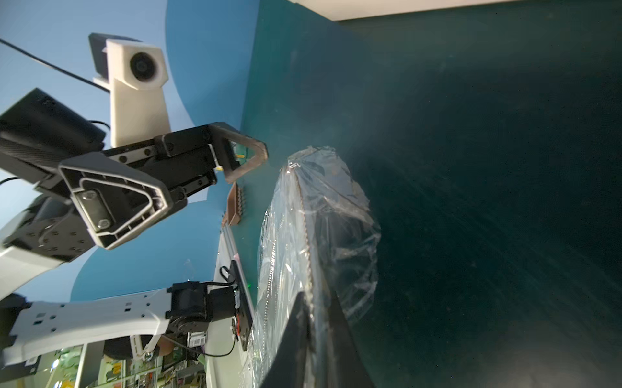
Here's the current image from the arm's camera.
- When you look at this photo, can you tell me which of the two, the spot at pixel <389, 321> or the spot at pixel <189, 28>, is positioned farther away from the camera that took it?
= spot at pixel <189, 28>
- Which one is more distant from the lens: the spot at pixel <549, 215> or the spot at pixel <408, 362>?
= spot at pixel <408, 362>
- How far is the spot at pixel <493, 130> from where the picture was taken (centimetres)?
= 13.1
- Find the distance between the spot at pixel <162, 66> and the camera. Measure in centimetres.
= 17.7
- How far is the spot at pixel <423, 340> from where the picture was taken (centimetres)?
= 15.8
